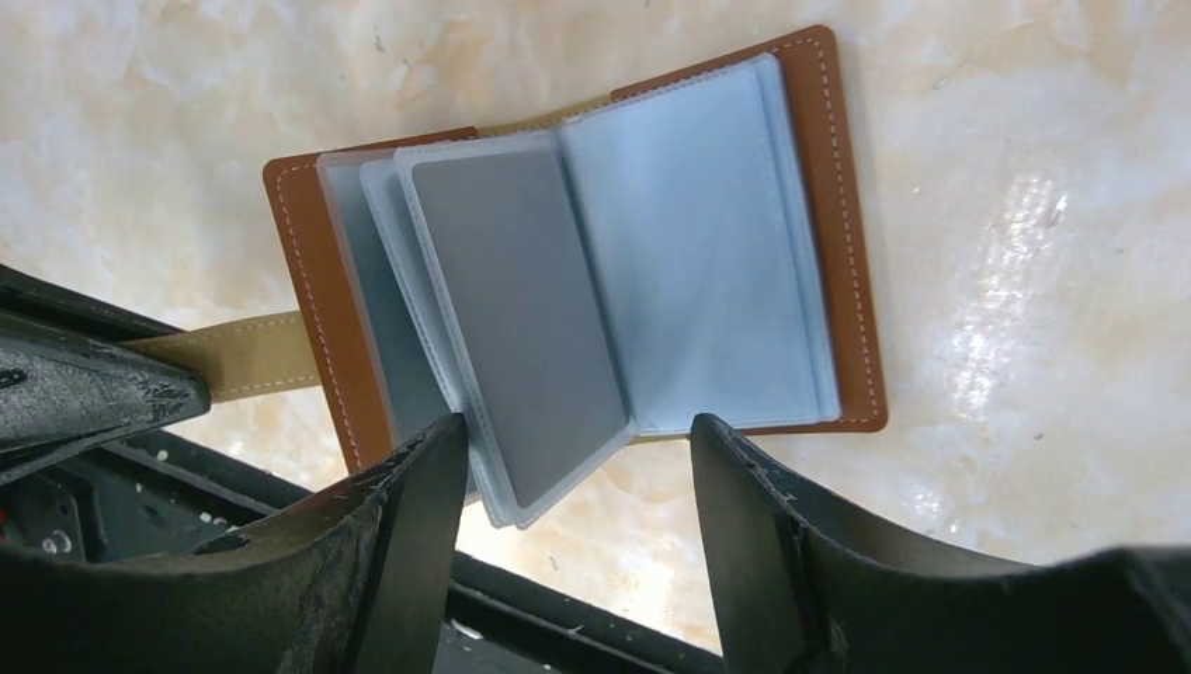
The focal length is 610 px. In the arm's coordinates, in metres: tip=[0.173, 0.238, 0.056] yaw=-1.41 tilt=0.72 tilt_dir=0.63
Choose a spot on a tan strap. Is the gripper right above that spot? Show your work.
Tan strap: pixel (250, 354)
Where the gripper would land: (622, 385)
Gap right in the image ≈ -0.085 m
Gap up in the image ≈ 0.014 m
Image right, in the arm's axes = (cos(yaw), sin(yaw)) = (cos(-1.41), sin(-1.41)) = (0.160, -0.987)
Image up, in the arm's axes = (-sin(yaw), cos(yaw)) = (0.987, 0.160)
Move = gap right · image right + gap up · image up = -0.085 · (0.160, -0.987) + 0.014 · (0.987, 0.160) = (0.000, 0.086) m
Goal = tip + move = (0.173, 0.238) + (0.000, 0.086) = (0.173, 0.324) m
Distance to move = √(0.000² + 0.086²) = 0.086 m
Lined up (within 0.02 m)? 0.086 ≥ 0.02, so no
